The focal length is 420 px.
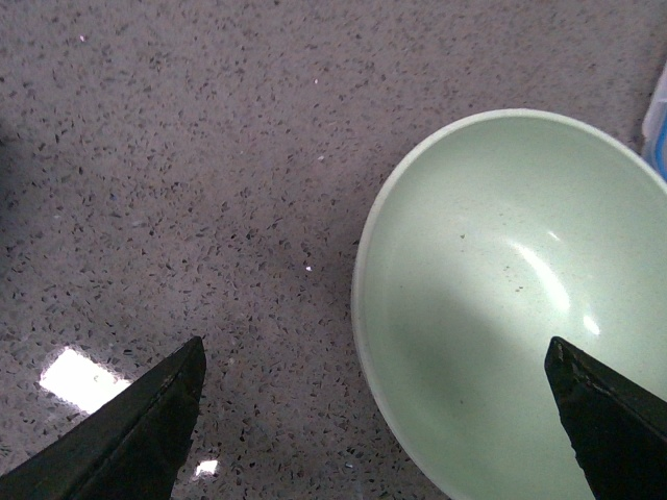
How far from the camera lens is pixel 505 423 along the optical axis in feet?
0.54

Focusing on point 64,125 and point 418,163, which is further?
point 64,125

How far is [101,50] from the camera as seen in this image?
0.571ft

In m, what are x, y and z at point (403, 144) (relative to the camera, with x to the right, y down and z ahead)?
(0.033, -0.052, 0.193)

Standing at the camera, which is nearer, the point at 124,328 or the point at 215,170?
the point at 124,328

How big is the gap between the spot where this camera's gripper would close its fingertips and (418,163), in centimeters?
6.2

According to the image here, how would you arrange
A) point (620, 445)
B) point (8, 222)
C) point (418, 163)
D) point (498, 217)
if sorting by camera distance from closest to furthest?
point (620, 445) < point (418, 163) < point (8, 222) < point (498, 217)

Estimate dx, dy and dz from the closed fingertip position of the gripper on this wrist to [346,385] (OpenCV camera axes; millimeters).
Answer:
(-3, 28, 60)

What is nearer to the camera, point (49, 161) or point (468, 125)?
point (468, 125)

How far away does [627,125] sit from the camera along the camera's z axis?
0.23 m

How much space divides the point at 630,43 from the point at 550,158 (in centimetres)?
15.6

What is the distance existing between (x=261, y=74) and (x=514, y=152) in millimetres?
114

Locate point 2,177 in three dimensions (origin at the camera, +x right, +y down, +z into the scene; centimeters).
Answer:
(-12.4, -2.9, 15.4)

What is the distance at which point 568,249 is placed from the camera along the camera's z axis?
178 mm

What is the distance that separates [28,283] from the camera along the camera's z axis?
0.481 ft

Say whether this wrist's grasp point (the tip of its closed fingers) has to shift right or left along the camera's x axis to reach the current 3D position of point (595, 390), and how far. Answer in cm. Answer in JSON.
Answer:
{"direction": "right", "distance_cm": 4.5}

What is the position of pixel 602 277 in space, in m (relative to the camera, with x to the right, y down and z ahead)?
(0.113, 0.009, 0.173)

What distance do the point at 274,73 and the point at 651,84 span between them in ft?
0.71

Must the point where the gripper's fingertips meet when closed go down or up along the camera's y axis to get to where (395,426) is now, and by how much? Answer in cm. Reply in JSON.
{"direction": "down", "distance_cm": 2.1}

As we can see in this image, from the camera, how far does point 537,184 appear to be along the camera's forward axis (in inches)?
6.59

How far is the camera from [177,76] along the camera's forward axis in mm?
178

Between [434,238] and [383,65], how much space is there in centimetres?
9.2

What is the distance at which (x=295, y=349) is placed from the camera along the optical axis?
0.525 feet

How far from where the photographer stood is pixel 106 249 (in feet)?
0.51

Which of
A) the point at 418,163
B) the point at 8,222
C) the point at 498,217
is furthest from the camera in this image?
the point at 498,217

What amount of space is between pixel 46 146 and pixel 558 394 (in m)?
0.19

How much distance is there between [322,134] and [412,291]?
0.08m
